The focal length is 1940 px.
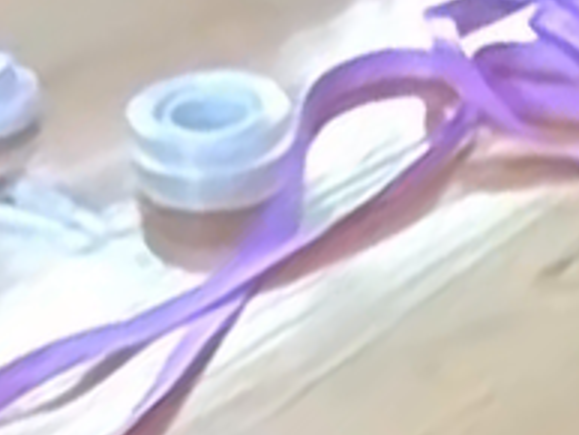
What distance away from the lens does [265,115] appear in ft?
1.913

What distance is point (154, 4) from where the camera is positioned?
0.702m

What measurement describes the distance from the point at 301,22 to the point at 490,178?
158mm

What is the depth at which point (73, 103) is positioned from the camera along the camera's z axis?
64.2 centimetres

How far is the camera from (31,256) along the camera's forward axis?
1.871 feet

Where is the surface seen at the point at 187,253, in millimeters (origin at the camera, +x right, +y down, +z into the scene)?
(-30, 11, 574)

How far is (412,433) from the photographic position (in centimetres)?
48.1

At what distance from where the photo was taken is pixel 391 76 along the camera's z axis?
2.042 feet

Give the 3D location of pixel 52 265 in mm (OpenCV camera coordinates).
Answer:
(-68, 14, 567)

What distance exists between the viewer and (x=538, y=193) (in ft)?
1.865

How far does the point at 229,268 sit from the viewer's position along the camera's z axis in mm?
543

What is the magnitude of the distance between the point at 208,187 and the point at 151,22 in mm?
127

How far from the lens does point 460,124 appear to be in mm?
608

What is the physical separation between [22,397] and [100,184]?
0.113m

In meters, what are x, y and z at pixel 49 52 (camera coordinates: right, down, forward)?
(-0.082, -0.056, 0.672)
